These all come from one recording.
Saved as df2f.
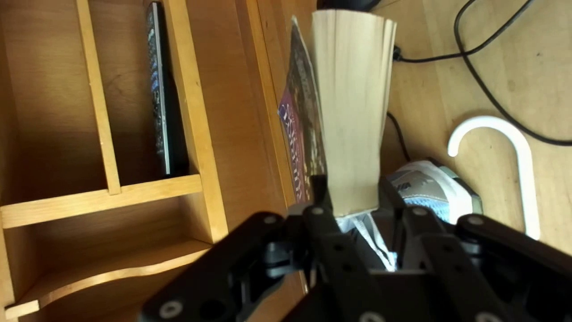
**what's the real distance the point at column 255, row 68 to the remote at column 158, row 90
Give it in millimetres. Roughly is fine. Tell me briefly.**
201 mm

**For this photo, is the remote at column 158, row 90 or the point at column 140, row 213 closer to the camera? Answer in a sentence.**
I'd say the remote at column 158, row 90.

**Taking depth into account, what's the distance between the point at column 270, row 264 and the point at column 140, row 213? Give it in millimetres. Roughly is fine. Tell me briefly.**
approx 374 mm

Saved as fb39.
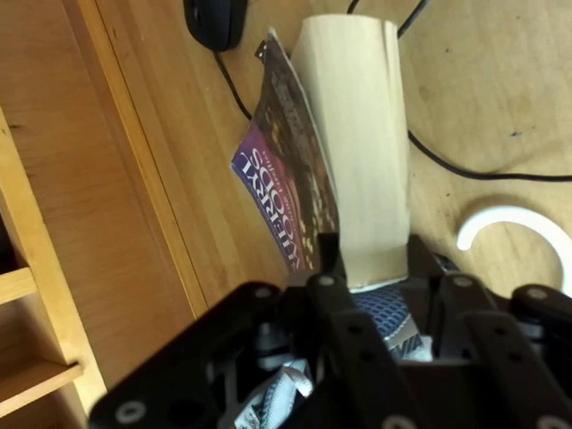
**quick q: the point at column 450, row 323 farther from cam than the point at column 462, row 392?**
yes

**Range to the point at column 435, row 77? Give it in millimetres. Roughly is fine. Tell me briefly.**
Looks like 229 mm.

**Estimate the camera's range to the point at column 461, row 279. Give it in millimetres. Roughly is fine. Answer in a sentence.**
It's roughly 129 mm from the lens.

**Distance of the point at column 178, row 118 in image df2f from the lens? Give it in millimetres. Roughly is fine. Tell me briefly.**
Somewhere near 364 mm.

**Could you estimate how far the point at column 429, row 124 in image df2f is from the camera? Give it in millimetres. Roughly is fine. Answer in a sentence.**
That's 289 mm.

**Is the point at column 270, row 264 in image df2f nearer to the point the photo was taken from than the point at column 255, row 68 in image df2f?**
yes

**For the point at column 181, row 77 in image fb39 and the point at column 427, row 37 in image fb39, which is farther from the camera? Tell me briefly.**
Farther: the point at column 181, row 77 in image fb39

